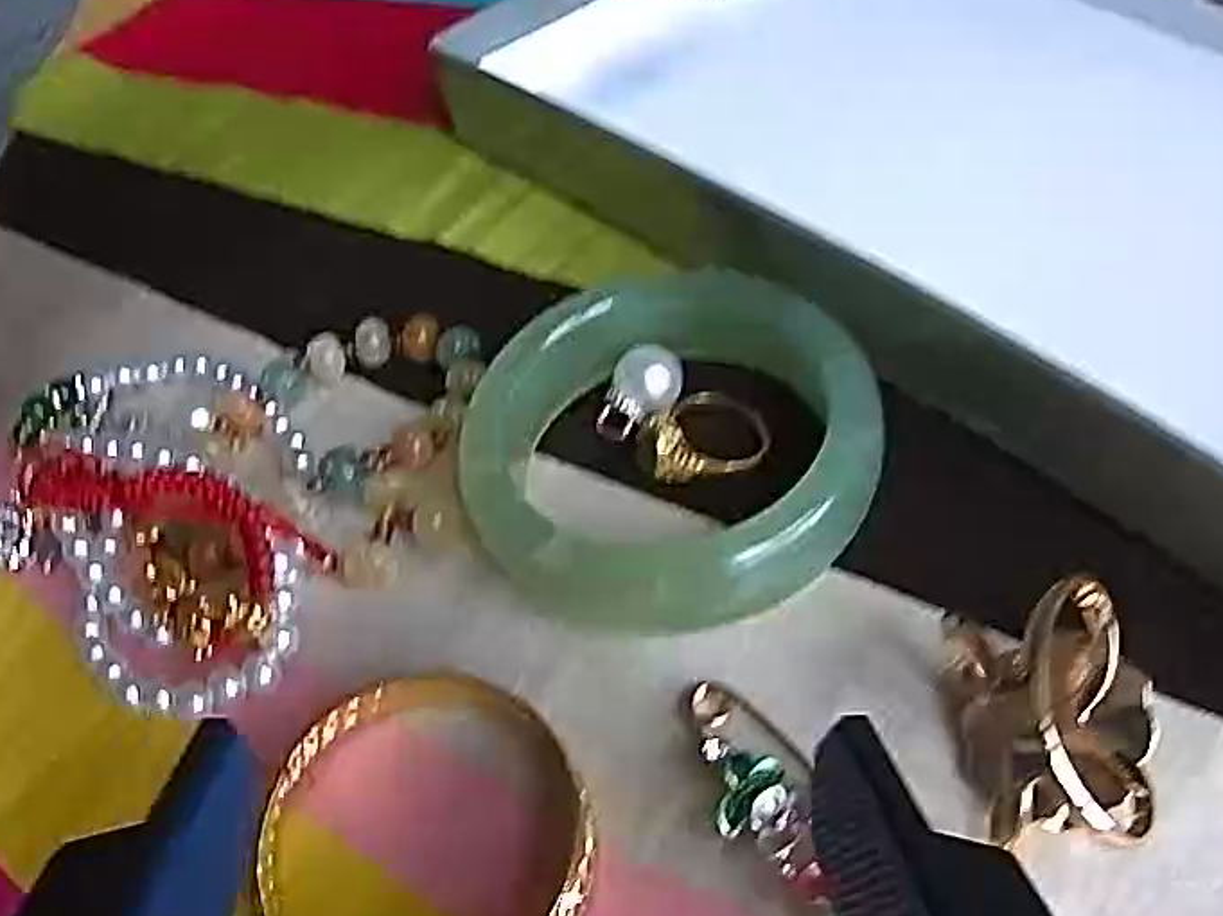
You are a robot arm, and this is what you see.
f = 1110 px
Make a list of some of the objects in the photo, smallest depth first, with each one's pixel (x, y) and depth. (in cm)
green jade bangle: [762, 561]; 17.4 cm
red braided bracelet: [51, 480]; 21.3 cm
multicolored bead bracelet: [403, 482]; 21.9 cm

